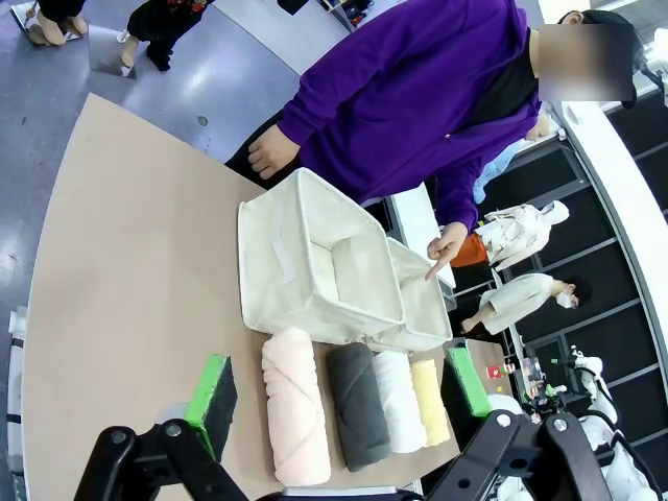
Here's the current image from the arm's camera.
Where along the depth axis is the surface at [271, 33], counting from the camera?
Around 2.73 meters.
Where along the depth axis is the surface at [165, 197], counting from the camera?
Around 0.48 meters.
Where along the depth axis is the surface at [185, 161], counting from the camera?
Around 0.54 meters.
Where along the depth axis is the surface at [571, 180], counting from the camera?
Around 4.04 meters.
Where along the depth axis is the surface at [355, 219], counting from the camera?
Around 0.72 meters.
